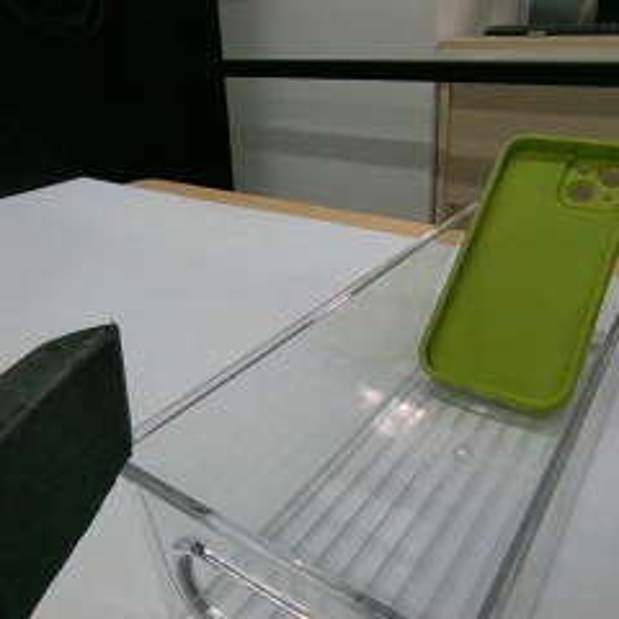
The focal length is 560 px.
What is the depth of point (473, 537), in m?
0.20
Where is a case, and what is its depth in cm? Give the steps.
Pixel: (535, 272)
Opposite edges: (464, 240), (603, 288)
Size in the image = sqrt((603 - 464)^2 + (288 - 240)^2) = 147 px
True size ≈ 7.4 cm
Distance from the camera = focal length * true size / size in the image = 560 * 7.4 / 147 = 28.2 cm
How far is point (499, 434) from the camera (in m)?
0.25
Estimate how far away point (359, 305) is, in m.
0.23
